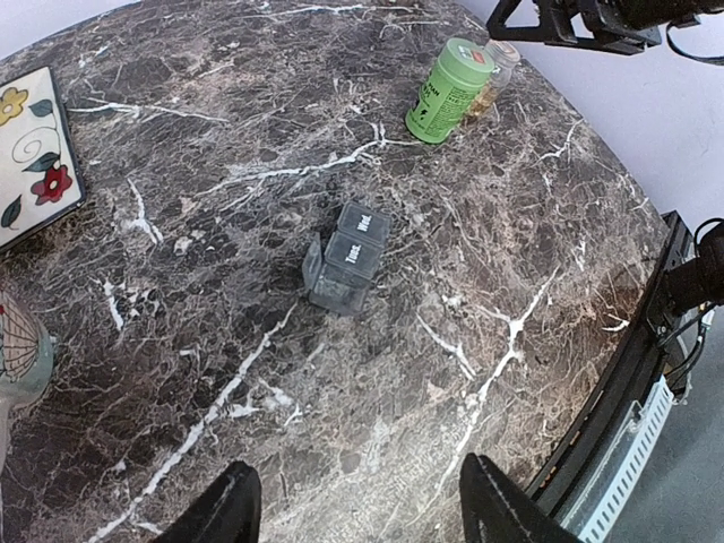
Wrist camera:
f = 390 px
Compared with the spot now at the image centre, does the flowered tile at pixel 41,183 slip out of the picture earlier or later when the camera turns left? later
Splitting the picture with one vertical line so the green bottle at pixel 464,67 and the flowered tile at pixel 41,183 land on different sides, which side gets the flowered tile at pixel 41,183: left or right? left
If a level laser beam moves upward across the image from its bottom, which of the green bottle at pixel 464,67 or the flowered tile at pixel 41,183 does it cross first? the flowered tile
